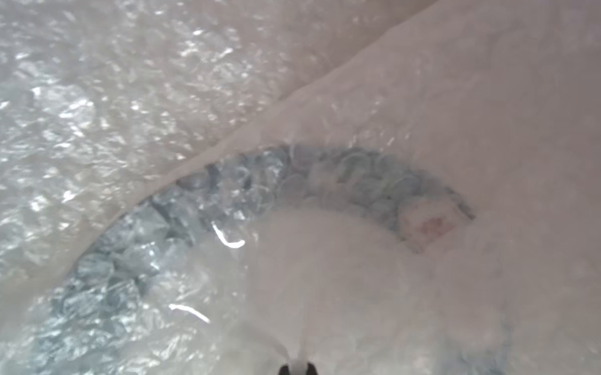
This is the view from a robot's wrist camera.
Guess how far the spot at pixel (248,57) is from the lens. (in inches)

That's 4.7 in.

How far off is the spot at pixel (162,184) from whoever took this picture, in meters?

Close to 0.118 m.

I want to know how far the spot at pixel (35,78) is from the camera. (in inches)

Roughly 4.2 in.

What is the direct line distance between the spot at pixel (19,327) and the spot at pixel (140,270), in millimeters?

My estimate is 44 mm.

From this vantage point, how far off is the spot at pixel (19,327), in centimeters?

It's about 10.9 cm away.

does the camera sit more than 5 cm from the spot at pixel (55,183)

yep

